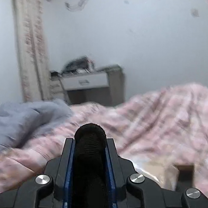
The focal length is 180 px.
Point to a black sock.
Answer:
(89,193)

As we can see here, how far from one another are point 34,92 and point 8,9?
41.84 inches

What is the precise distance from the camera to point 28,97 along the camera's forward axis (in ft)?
6.276

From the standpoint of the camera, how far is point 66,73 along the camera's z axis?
2.194 metres

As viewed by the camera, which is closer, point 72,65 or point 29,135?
point 29,135

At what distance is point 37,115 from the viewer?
628 millimetres

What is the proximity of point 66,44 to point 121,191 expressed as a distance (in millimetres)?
2636

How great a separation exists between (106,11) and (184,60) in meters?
1.145

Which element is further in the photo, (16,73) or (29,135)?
(16,73)

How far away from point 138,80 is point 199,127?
1.731 metres

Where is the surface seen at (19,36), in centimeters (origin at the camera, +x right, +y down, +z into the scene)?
(-94.2, -76.5, 183.6)

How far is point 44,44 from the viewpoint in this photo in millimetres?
2145

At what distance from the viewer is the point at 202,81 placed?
74.52 inches

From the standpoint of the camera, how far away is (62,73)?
2.238 metres

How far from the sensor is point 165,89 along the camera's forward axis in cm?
74.4

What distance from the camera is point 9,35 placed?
1.815 meters

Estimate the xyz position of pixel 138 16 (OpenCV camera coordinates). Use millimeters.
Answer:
(424, -1038, 2013)
